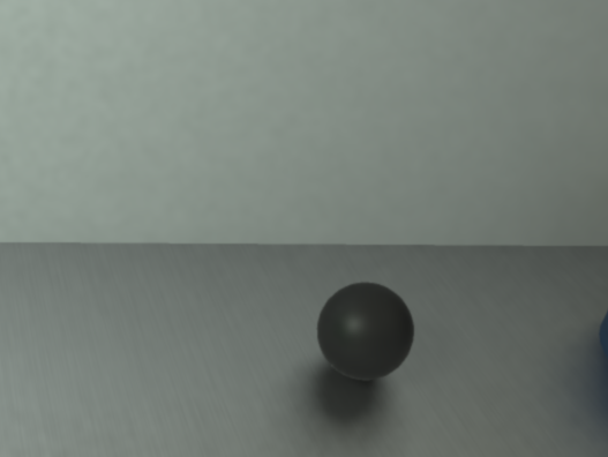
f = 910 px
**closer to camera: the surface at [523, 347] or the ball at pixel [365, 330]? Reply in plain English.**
The ball at pixel [365, 330] is closer.

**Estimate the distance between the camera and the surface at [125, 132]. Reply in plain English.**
Estimated at 0.42 m.

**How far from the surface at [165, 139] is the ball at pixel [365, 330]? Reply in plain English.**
About 0.13 m, straight-line.

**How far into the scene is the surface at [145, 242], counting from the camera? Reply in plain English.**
Roughly 0.46 m from the viewpoint.

